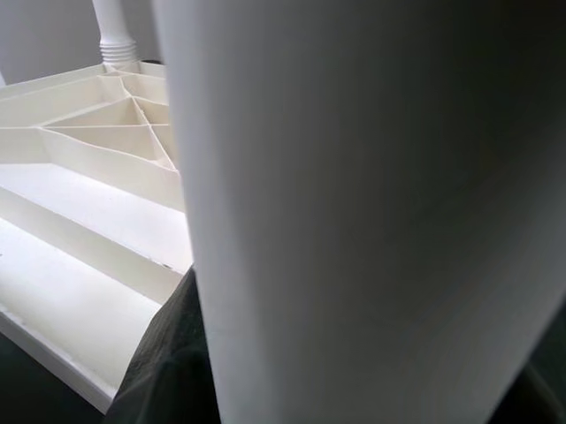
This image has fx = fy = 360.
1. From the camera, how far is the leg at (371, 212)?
48 millimeters
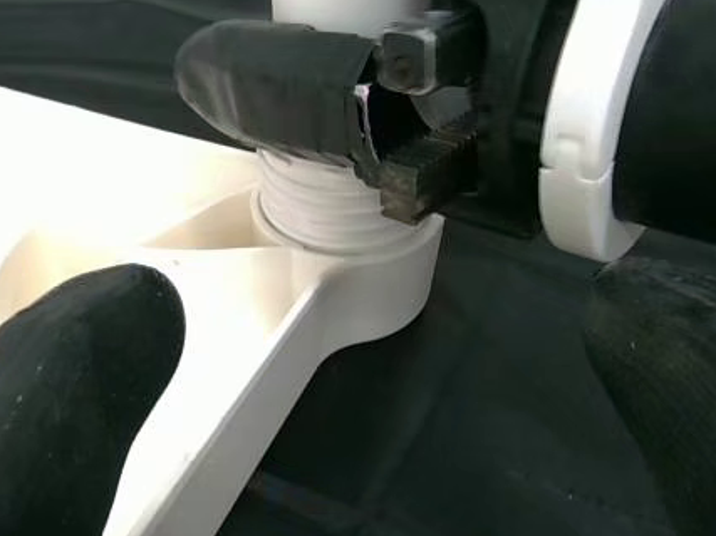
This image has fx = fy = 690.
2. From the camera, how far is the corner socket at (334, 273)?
194 millimeters
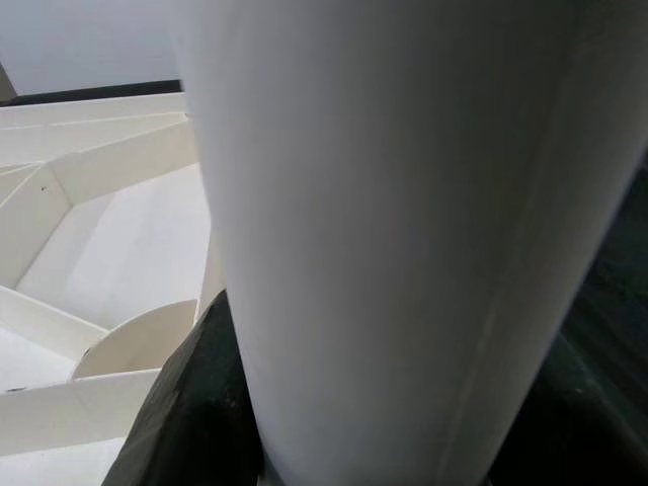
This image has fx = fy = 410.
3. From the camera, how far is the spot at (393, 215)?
41 millimeters
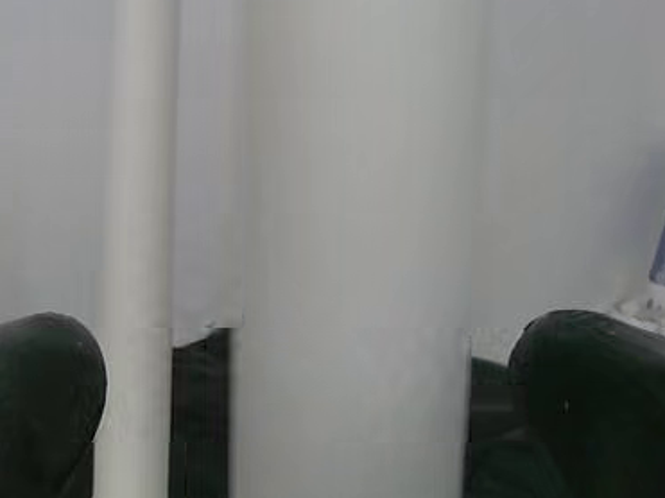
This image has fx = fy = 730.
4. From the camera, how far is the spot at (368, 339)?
107 millimeters
